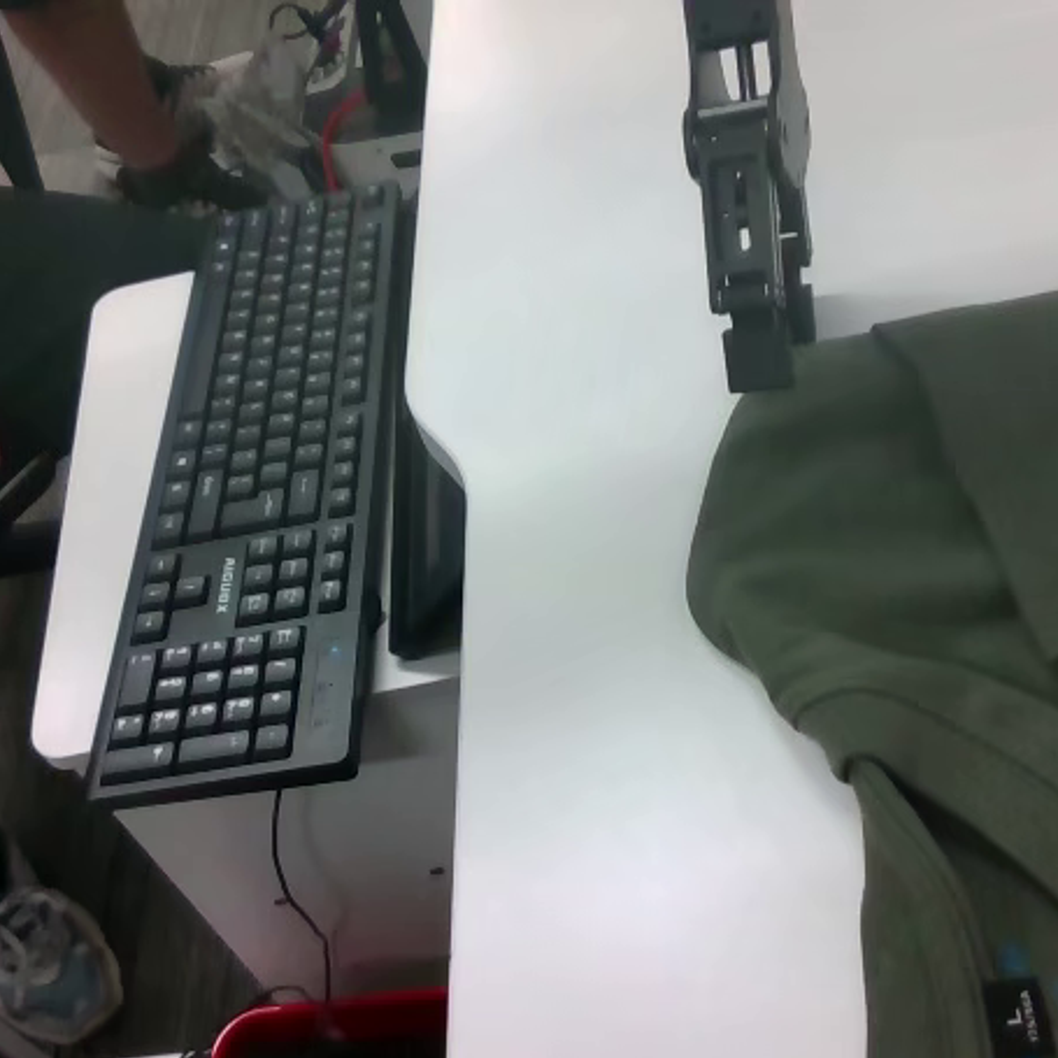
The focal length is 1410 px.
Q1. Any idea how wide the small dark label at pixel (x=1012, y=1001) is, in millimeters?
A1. 12 millimeters

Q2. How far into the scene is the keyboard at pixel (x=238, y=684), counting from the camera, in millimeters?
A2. 660 millimeters

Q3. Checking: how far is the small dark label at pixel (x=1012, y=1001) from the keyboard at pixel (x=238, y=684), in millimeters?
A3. 430 millimeters

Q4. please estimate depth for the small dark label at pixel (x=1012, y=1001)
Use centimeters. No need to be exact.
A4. 30 centimeters

